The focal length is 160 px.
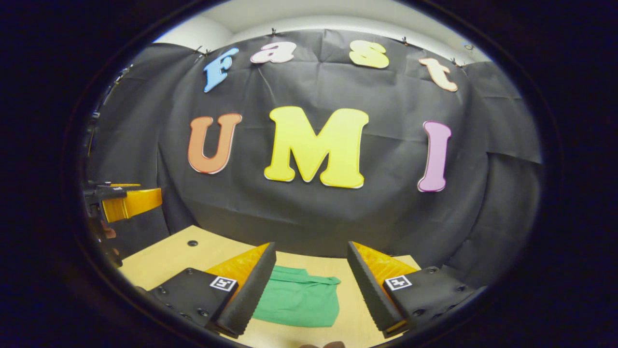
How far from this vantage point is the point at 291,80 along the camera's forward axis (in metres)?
0.52

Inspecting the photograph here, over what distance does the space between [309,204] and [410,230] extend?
0.45 meters

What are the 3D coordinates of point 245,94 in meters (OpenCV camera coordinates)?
(-0.270, -0.401, 0.530)

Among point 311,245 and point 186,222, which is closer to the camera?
point 311,245

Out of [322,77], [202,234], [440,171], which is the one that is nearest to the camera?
[440,171]

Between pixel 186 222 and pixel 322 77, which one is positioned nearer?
pixel 322 77

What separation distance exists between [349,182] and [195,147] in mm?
683

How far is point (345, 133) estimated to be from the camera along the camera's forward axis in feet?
1.65

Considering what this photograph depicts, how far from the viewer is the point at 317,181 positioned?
0.53 meters

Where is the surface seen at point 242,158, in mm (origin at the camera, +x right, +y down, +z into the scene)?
(-256, -86, 550)

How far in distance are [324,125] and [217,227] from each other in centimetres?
68.3

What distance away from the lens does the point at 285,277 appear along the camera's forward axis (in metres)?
0.43

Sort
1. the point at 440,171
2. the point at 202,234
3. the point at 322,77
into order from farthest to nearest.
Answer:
1. the point at 202,234
2. the point at 322,77
3. the point at 440,171

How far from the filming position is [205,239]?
550 mm

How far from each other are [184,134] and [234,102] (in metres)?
0.33

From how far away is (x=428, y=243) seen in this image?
1.655 ft

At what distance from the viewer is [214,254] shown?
0.47m

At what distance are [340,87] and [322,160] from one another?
0.35 meters

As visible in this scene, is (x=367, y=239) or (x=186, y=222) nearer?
(x=367, y=239)

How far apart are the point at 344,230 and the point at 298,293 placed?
1.008 ft

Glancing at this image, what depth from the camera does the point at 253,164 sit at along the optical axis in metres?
0.55

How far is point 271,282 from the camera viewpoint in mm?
393

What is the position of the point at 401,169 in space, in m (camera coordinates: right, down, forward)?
(0.328, -0.033, 0.480)
